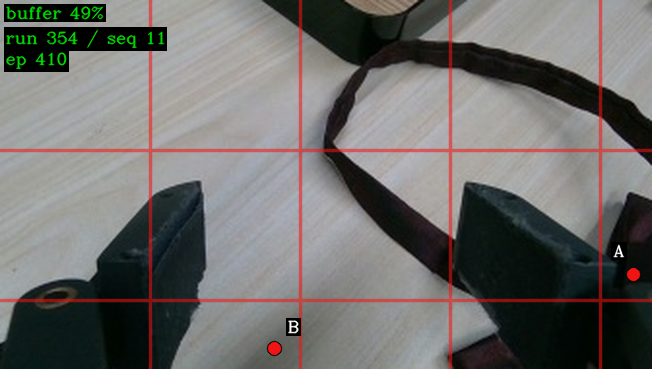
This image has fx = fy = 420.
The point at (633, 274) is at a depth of 14.2cm.
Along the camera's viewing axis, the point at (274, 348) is 14.1cm out.
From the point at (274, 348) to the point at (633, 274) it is 11.9cm.
